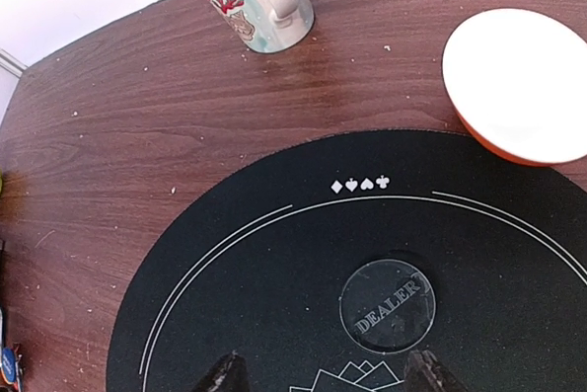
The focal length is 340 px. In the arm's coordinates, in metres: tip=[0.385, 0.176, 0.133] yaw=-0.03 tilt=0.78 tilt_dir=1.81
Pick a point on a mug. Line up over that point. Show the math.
Mug: pixel (263, 19)
Going straight down, the gripper lands at: (370, 334)
Error right in the picture ≈ -0.065 m
Error up in the picture ≈ 0.237 m
Picture right, in the arm's axes = (cos(yaw), sin(yaw)) = (cos(-0.03), sin(-0.03)) = (1.000, -0.030)
Picture up, in the arm's axes = (-sin(yaw), cos(yaw)) = (0.030, 1.000)
Move = error right × picture right + error up × picture up = -0.065 × (1.000, -0.030) + 0.237 × (0.030, 1.000) = (-0.058, 0.239) m
New position = tip + move = (0.385, 0.176) + (-0.058, 0.239) = (0.327, 0.415) m
Length of the move = √((-0.058)² + 0.239²) = 0.246 m
Lined up already (within 0.02 m)? 0.246 ≥ 0.02, so no
